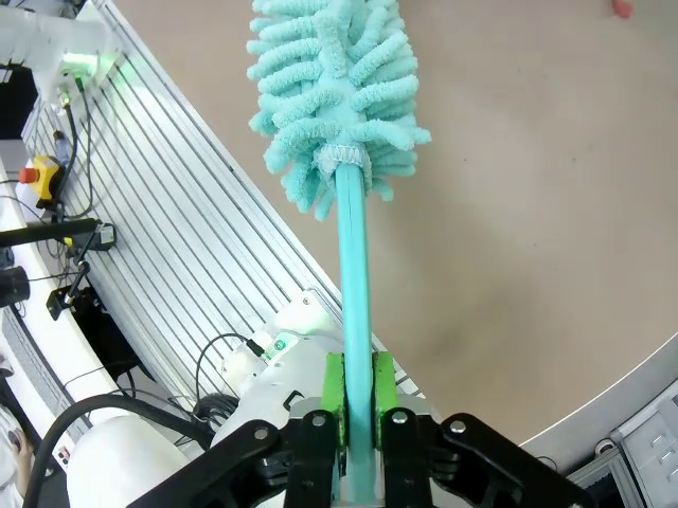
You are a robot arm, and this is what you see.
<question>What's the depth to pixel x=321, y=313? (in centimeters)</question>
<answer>55 centimeters.</answer>
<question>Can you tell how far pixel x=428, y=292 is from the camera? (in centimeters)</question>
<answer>36 centimeters.</answer>
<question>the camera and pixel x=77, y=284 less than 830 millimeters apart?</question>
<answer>Yes.</answer>
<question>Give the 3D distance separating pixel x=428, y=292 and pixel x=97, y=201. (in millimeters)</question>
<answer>650 millimeters.</answer>
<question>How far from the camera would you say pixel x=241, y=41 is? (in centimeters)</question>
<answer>38 centimeters.</answer>
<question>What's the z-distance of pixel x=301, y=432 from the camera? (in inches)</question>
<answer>4 inches.</answer>
